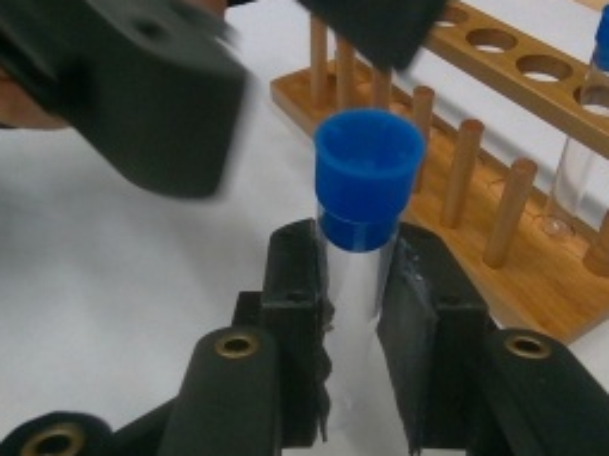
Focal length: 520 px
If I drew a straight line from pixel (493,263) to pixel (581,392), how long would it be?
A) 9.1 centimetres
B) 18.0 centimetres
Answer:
B
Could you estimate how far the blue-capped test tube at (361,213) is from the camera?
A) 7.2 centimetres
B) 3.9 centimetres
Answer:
A
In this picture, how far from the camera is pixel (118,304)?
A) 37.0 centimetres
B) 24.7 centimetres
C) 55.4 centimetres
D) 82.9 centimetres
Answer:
B
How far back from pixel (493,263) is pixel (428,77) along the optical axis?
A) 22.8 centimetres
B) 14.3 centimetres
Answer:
B
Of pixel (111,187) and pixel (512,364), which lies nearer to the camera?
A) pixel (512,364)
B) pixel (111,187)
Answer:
A
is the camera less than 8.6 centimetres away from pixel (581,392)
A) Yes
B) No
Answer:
A
